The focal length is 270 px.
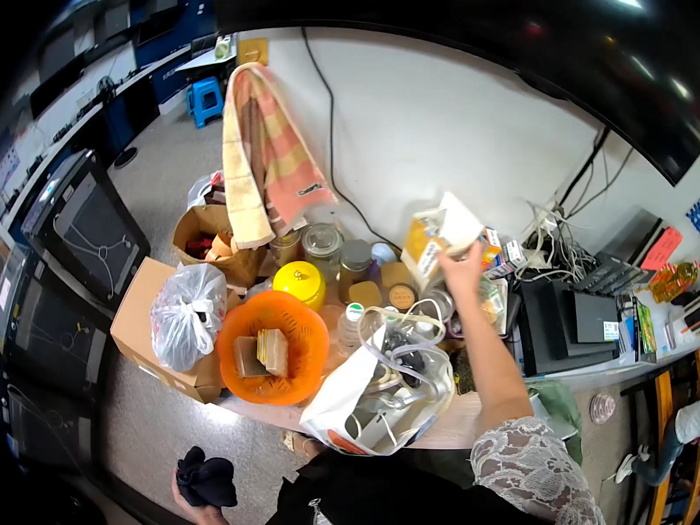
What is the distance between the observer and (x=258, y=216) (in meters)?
0.525

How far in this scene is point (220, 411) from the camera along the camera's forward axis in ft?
3.715

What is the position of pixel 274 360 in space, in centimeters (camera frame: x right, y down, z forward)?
(-16.3, 20.3, 52.3)

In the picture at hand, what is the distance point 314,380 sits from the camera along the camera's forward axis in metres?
0.523

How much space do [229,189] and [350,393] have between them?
431 mm

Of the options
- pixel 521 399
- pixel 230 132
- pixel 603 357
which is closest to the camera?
pixel 521 399

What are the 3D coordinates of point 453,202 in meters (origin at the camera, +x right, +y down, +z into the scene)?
(0.195, -0.115, 0.478)

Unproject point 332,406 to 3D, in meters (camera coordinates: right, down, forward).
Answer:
(-0.033, 0.227, 0.382)

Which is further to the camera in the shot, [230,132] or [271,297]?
[271,297]

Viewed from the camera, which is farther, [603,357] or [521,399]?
[603,357]

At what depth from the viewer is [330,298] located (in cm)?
70.7

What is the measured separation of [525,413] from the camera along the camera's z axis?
0.301 m

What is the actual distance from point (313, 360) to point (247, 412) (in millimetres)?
230

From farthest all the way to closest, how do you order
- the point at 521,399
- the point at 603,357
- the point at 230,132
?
the point at 603,357 → the point at 230,132 → the point at 521,399

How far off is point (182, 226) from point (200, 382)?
1.362 ft

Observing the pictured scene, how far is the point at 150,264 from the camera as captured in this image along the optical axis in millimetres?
599

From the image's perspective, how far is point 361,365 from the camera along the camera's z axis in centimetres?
42.8

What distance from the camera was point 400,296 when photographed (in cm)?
55.9

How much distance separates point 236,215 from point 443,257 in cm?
42.5

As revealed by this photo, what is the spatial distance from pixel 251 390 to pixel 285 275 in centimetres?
27.5

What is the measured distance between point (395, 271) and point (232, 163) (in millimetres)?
418

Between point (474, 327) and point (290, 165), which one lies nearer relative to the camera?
point (474, 327)

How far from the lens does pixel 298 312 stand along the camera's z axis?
1.981 ft
